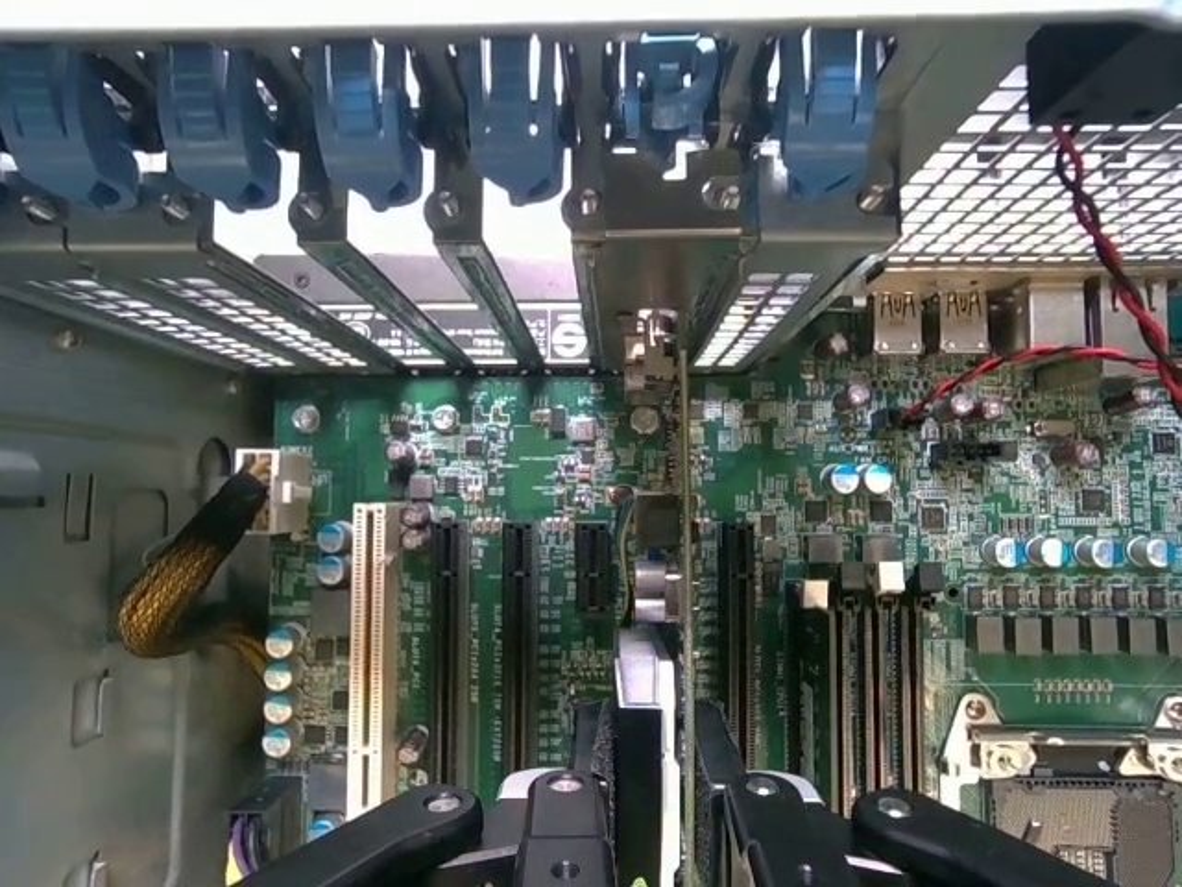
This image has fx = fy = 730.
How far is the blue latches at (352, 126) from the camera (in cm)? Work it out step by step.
True size ≈ 1.2 cm
Edge pixels: (318, 133), (409, 116)
Apparent size = √((409 − 318)² + (133 − 116)²) = 93 px
Distance from the camera = focal length × true size / apparent size = 730 × 1.2 / 93 = 9.4 cm
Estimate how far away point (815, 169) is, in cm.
9.5
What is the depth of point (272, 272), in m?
0.125
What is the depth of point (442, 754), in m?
0.206
